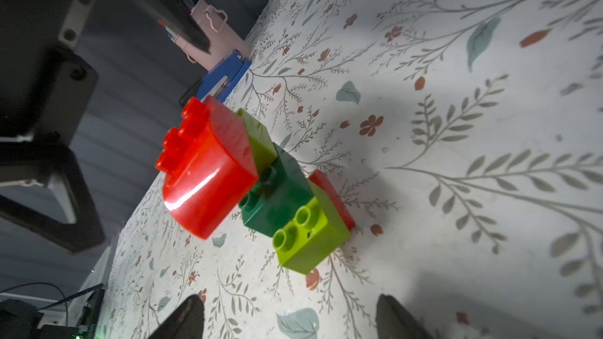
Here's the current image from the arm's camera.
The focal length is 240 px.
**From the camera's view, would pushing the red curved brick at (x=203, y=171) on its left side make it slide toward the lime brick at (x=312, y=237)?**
yes

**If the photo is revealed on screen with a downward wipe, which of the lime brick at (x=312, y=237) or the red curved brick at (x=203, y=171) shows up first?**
the red curved brick

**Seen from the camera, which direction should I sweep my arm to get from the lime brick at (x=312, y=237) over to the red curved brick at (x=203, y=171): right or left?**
left

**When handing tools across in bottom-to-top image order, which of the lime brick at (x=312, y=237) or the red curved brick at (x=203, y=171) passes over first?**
the lime brick

